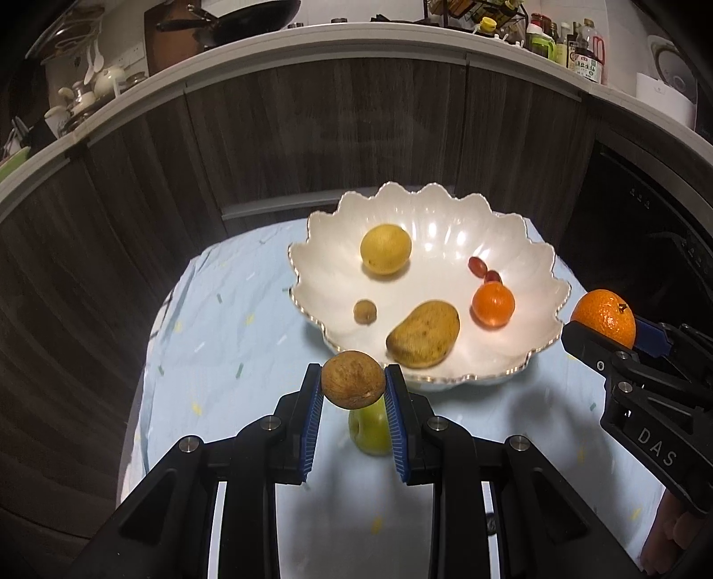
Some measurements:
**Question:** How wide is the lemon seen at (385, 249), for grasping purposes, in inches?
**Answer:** It measures about 2.2 inches.

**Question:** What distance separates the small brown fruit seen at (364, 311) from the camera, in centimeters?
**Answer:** The small brown fruit seen at (364, 311) sits about 26.0 centimeters away.

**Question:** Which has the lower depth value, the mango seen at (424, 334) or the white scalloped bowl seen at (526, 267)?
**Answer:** The mango is in front.

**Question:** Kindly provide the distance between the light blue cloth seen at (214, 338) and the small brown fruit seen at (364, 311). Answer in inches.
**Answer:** Roughly 6.5 inches.

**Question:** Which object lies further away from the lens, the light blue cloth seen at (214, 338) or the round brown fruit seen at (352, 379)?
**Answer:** My answer is the light blue cloth.

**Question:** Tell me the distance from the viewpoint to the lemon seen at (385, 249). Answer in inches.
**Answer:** 11.0 inches or so.

